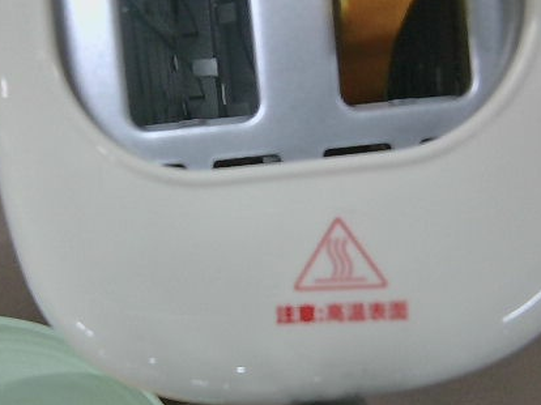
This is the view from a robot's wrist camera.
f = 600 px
Input: Judge whether the point at (13, 341) lies more than 200 millimetres away from the camera. Return a boolean.
Output: True
Input: Compared with the point at (43, 51), is the point at (473, 400) closer to the camera? Return a boolean.
Output: False
Input: Along the viewing direction, how far away is the point at (73, 186), in mm?
Output: 121 millimetres from the camera.
Input: Find the distance between the point at (275, 32) and the point at (73, 186). Answer in mm.
Output: That's roughly 51 millimetres.
Input: depth from camera for the point at (427, 50)
Answer in mm.
Output: The point at (427, 50) sits about 130 millimetres away.
Input: Estimate depth: the point at (322, 3). Answer in mm.
Output: I'd say 123 millimetres.
Input: How far away from the viewer does the point at (275, 32) sit, in mm?
Output: About 123 millimetres from the camera.
Input: distance from the point at (427, 50) to the point at (43, 51), in mm?
Output: Looks like 79 millimetres.
